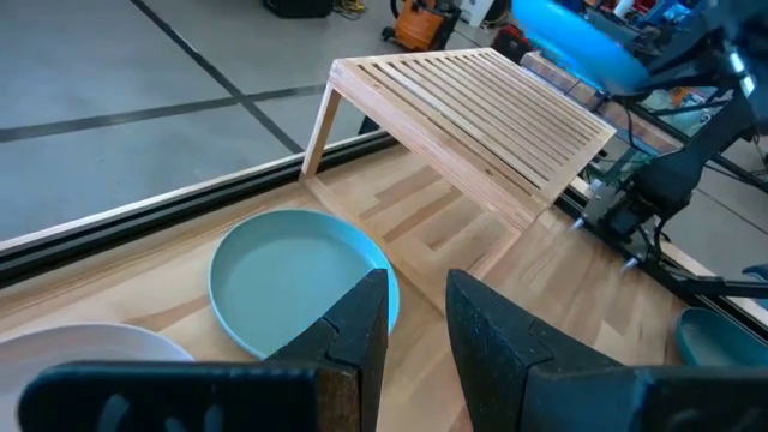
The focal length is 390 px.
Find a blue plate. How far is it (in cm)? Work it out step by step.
Location: (294, 256)
Opposite edges: (210, 296), (387, 260)
Apparent size = sqrt((387 - 210)^2 + (296 - 260)^2) = 181 px
Actual size ≈ 18.4 cm
Distance from the camera = focal length * actual size / apparent size = 390 * 18.4 / 181 = 39.6 cm
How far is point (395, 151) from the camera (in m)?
0.650
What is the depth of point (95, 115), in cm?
166.1
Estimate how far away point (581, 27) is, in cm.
40.5
